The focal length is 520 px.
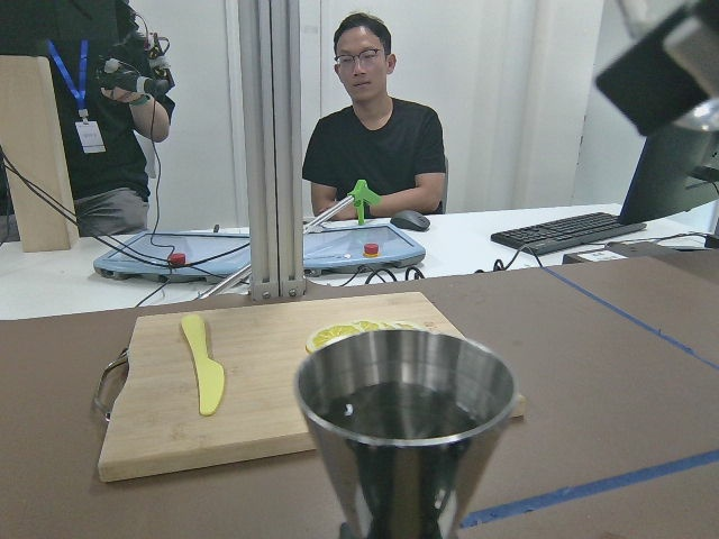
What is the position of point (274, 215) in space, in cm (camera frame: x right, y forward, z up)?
(-9.9, 60.7, 6.7)

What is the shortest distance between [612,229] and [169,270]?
1037 millimetres

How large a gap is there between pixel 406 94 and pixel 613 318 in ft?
7.229

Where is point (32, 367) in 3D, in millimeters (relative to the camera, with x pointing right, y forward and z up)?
(-312, 495, -91)

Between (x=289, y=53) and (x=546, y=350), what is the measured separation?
0.416 metres

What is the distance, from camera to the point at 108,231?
1.363m

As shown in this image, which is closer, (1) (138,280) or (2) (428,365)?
(2) (428,365)

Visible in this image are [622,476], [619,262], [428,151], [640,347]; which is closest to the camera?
[622,476]

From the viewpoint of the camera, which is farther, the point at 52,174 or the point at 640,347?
the point at 52,174

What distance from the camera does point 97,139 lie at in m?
1.398

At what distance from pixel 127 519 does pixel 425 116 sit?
5.218 ft

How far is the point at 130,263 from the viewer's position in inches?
38.63

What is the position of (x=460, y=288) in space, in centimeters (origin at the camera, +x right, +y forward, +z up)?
(13.5, 70.5, -2.1)

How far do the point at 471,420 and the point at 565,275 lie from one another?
2.248 feet

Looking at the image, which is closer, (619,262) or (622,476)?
(622,476)

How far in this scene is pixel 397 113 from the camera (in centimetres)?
173.9

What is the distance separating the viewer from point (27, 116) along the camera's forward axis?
1.038 m

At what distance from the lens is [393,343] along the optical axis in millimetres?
137

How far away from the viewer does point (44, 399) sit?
1.476 ft

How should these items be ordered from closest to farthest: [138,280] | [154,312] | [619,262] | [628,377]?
[628,377] < [154,312] < [619,262] < [138,280]

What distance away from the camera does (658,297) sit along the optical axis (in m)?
0.692

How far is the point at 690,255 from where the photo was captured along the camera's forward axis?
34.15 inches

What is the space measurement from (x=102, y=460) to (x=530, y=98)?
2.513 m
